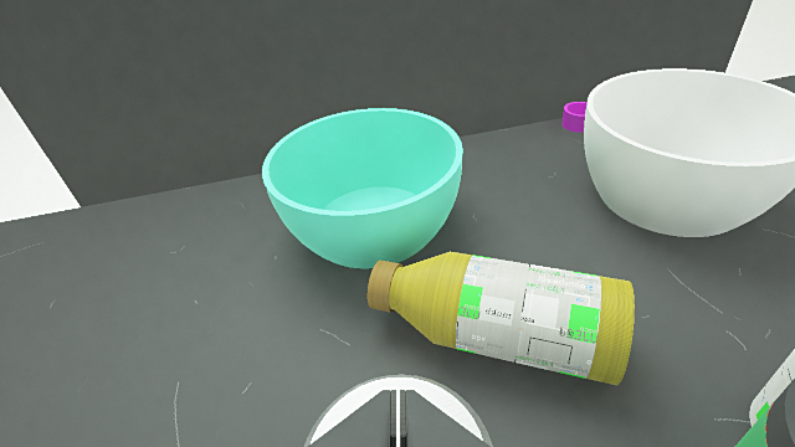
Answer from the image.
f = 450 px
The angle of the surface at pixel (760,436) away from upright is 0°.
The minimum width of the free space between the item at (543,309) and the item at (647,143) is 3 in.
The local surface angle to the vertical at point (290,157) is 5°.
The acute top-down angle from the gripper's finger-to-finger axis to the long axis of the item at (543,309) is 19°.
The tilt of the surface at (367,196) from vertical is 90°.
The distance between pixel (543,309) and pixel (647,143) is 10 in.
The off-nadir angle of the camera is 50°.
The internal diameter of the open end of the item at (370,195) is 5 in.
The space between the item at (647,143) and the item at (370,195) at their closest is 4 in.
